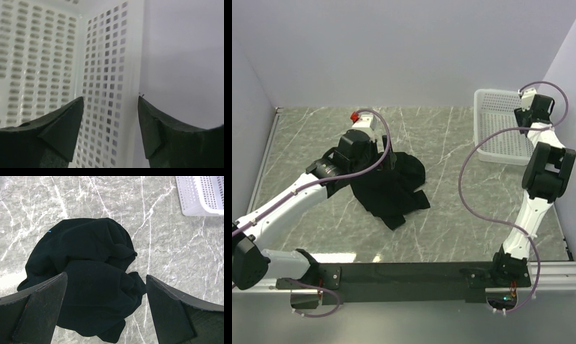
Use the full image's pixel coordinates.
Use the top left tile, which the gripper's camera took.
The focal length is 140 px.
Measure the sideways offset of the white basket at (105, 87) from the jaws. Give it in m.

Left by 0.007m

Looking down the gripper's axis, how far ahead of the tips is the white basket at (105, 87)? Give it in m.

Around 0.025m

